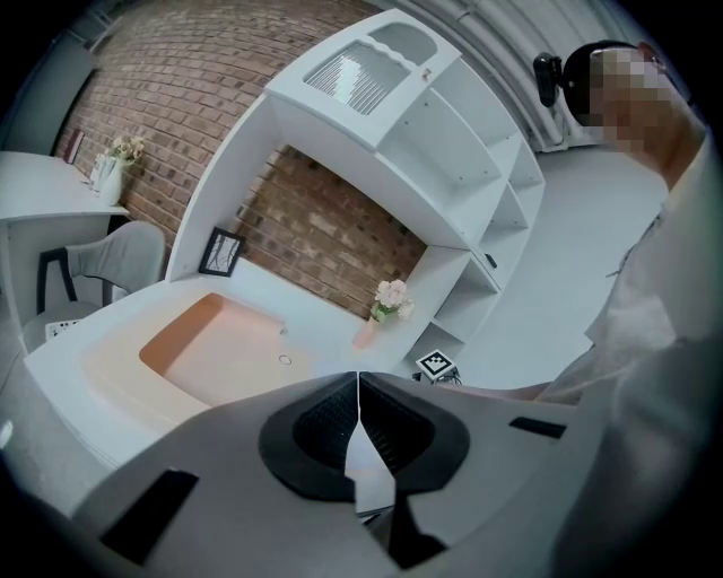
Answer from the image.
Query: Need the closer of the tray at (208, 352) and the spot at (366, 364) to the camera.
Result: The tray at (208, 352)
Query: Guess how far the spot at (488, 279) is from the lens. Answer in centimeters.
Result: Approx. 54.0 cm
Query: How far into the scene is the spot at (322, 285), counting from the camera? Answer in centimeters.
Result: Approx. 71.5 cm
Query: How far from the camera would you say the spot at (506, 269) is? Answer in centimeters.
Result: Approx. 59.4 cm
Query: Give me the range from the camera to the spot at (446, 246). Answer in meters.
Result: Approx. 0.585 m
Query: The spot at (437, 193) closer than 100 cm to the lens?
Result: Yes
